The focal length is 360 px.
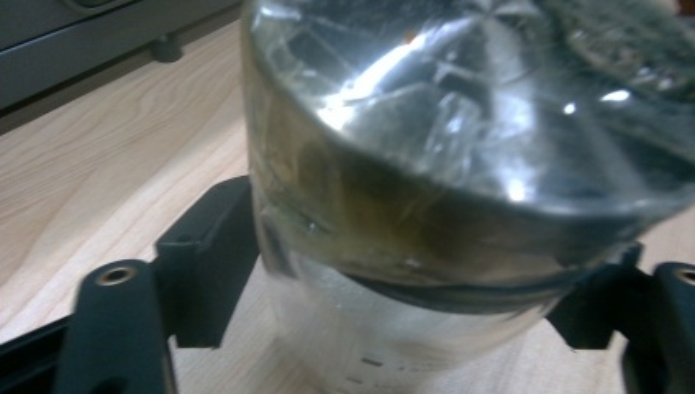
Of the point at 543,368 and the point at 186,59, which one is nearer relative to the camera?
the point at 543,368

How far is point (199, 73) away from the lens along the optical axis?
17.0 centimetres

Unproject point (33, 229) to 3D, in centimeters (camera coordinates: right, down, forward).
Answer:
(-10.3, 1.0, 11.5)

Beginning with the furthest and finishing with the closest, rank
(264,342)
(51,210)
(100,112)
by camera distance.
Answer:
(100,112) > (51,210) > (264,342)

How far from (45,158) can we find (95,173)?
21 mm

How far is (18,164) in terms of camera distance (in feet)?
0.42

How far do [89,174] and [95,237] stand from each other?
0.03 metres

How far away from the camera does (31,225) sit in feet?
0.38

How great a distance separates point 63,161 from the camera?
131mm

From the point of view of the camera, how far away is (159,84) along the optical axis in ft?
0.53

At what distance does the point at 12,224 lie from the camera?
11.5 centimetres

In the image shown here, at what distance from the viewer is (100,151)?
0.14 metres

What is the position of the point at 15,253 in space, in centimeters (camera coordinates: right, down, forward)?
(-10.3, 1.7, 11.0)

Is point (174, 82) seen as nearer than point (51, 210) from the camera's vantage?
No

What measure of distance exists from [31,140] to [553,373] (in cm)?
20.0

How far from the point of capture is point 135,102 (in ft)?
0.50

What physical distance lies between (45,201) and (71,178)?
0.01 meters
